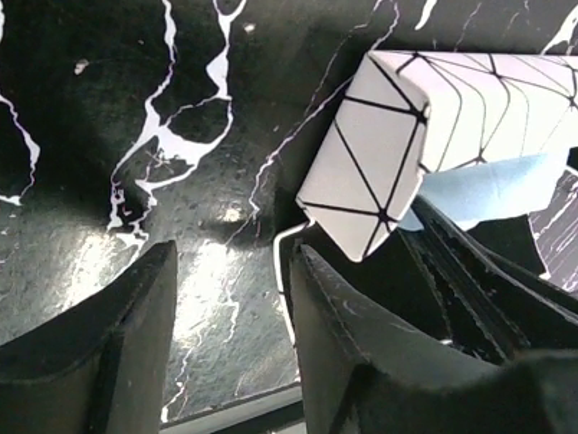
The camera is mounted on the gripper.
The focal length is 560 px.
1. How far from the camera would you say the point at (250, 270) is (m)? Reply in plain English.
The z-distance from the camera to the point at (250, 270) is 0.191 m.
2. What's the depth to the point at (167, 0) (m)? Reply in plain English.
The estimated depth of the point at (167, 0) from the camera is 0.107 m.
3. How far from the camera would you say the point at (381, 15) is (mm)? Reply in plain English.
The range from the camera to the point at (381, 15) is 147 mm.
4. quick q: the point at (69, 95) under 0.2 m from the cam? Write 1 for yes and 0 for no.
1
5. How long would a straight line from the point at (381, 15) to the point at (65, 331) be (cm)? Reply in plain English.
A straight line from the point at (381, 15) to the point at (65, 331) would be 11.2 cm long.
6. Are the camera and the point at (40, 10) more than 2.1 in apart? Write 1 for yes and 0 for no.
1
